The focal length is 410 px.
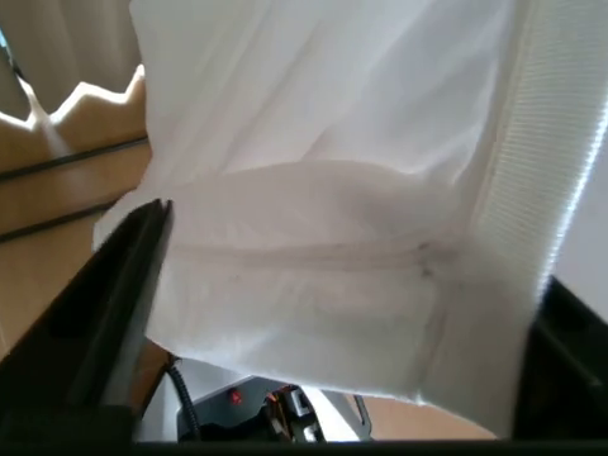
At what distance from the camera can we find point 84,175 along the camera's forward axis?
1163mm

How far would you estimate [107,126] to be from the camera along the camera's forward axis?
121.8 centimetres

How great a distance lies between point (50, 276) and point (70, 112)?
49.5cm

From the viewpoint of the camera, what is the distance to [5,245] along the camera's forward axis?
105.3 centimetres

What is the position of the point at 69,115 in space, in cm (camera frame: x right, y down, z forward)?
(-70.3, -33.6, 118.5)

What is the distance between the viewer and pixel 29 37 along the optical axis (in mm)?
846

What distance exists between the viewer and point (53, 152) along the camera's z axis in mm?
1147

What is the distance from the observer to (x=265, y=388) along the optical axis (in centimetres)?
96.9

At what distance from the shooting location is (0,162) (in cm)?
109.0

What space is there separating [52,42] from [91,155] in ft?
1.118

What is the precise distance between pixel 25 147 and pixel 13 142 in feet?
0.118

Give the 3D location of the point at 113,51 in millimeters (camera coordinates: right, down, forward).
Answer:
(-482, -448, 1010)

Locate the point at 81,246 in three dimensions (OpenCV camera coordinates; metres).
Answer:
(-0.627, 0.052, 1.121)

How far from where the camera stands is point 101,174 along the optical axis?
3.880 ft

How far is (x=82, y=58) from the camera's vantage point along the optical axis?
1054mm

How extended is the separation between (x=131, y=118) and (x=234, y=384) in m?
0.853
